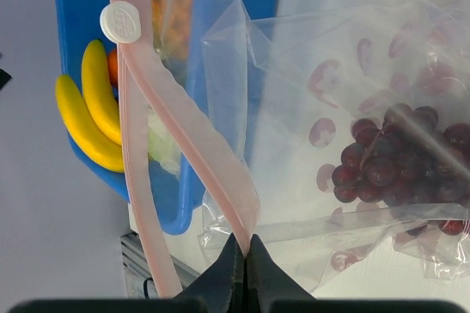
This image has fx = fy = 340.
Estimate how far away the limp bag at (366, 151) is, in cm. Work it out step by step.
Real size ≈ 22.8 cm
Edges: (358, 8), (372, 248)
Size in the image = sqrt((372 - 358)^2 + (248 - 8)^2) = 240 px
Depth = focal length * real size / size in the image = 340 * 22.8 / 240 = 32.3 cm
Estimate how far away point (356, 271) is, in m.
0.373
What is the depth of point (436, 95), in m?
0.277
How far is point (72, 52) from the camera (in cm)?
46.9
